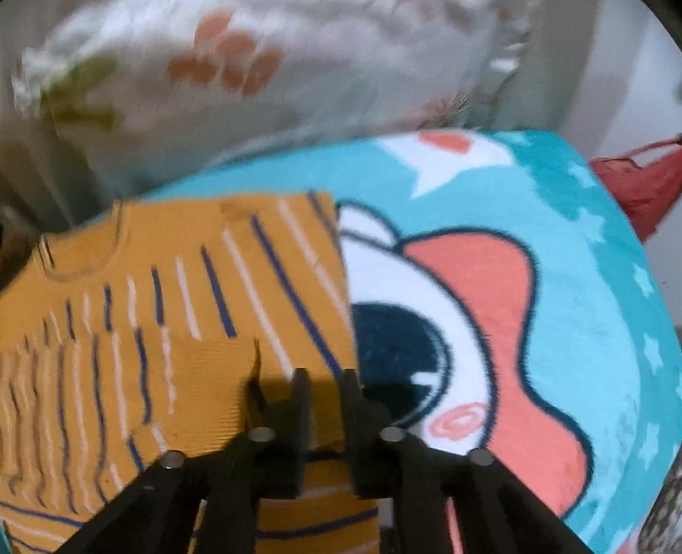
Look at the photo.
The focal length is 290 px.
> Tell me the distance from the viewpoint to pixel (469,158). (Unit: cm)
I'd say 25.7cm.
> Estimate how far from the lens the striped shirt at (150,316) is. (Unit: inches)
That's 5.7in.
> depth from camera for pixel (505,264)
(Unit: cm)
19.6cm or so.
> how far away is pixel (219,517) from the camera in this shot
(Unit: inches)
Approximately 1.7in.
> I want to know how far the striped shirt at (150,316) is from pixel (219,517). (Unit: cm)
roughly 13.8cm
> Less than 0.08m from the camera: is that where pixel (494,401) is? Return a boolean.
False
